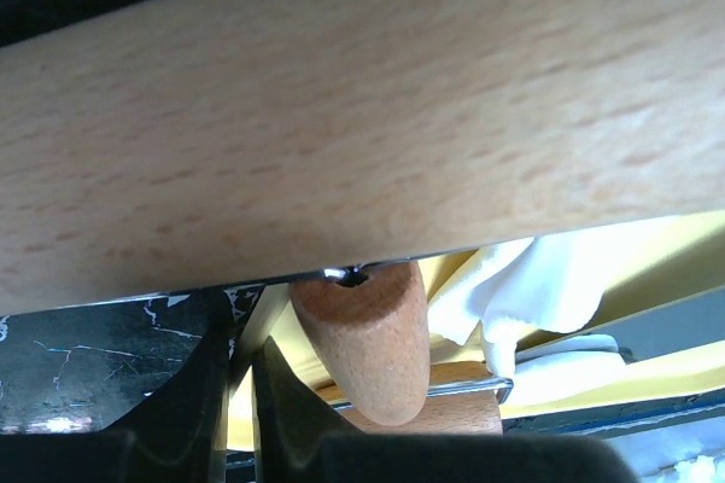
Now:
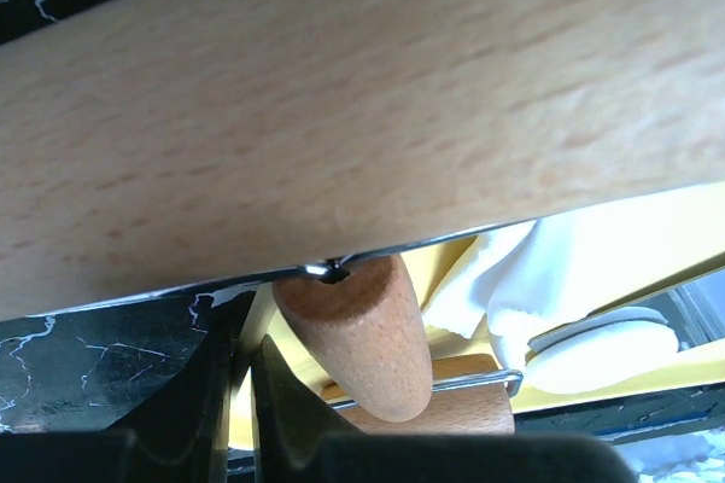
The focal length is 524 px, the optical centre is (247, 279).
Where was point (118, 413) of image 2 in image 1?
[104, 413]
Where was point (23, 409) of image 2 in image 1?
[3, 412]
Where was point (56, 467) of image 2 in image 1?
on the gripper
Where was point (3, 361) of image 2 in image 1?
out of view
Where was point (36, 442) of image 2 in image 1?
on the gripper
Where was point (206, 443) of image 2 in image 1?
on the gripper
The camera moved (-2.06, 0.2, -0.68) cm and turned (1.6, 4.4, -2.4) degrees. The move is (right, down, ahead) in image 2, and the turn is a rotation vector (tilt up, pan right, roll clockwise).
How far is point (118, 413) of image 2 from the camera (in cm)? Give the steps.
Match in image 1: (104, 413)
Lens distortion: small
With the camera's turn undone = (104, 413) rotated by (-1.6, -4.4, 2.4) degrees = (52, 425)
Shift in x = 52 − 118 = -66 px
Pixels from centre = 52 − 247 = -195 px
Depth = (focal length × move right − pixels from centre × move ahead) ÷ shift = (524 × (-2.06) − (-195) × (-0.68)) ÷ (-66) = (-1079.44 − 132.6) ÷ (-66) = -1212.04 ÷ (-66) = 18.4 cm
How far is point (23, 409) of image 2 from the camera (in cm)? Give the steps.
Match in image 1: (3, 412)
Lens distortion: small
With the camera's turn undone = (3, 412) rotated by (-1.6, -4.4, 2.4) degrees = (-56, 422)
Shift in x = -56 − 23 = -79 px
Pixels from centre = -56 − 247 = -303 px
Depth = (focal length × move right − pixels from centre × move ahead) ÷ shift = (524 × (-2.06) − (-303) × (-0.68)) ÷ (-79) = (-1079.44 − 206.04) ÷ (-79) = -1285.48 ÷ (-79) = 16.3 cm
